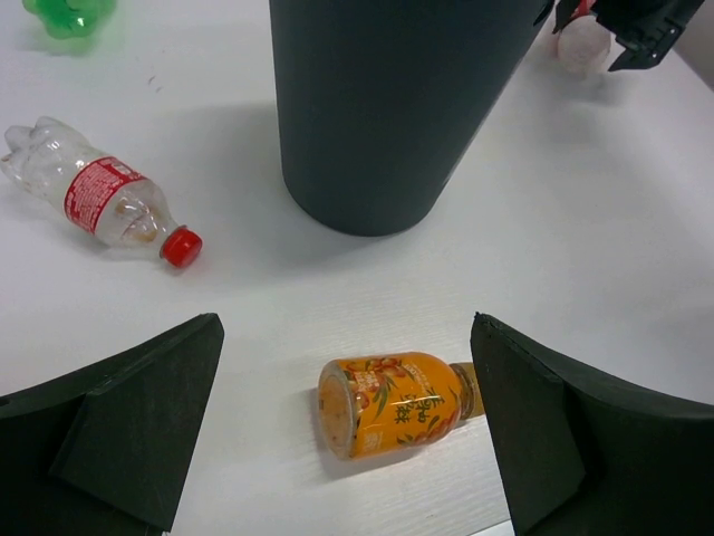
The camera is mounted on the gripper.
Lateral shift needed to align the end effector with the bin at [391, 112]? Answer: right 26 millimetres
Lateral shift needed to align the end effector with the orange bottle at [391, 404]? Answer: right 25 millimetres
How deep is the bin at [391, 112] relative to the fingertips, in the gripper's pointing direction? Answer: roughly 162 millimetres
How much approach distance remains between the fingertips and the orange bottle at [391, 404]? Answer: roughly 26 millimetres
